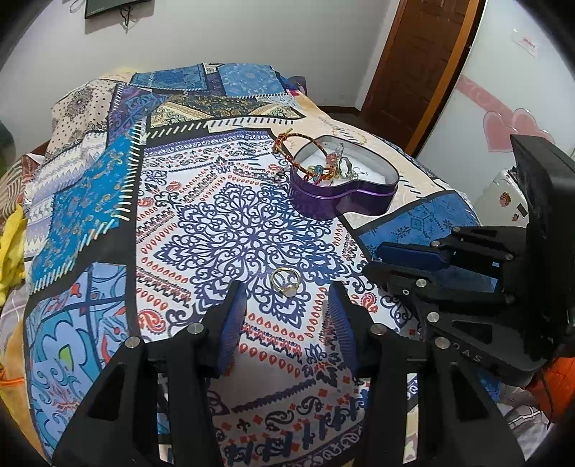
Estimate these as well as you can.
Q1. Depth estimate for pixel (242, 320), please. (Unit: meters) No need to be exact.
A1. 0.11 meters

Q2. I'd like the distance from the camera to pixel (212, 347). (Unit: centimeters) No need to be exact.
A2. 7 centimeters

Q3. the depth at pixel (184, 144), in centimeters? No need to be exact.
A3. 23 centimeters

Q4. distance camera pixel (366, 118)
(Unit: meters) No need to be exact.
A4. 1.90 meters

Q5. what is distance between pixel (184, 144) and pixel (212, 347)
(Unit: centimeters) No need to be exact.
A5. 24 centimeters

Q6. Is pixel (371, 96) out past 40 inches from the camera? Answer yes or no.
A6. Yes

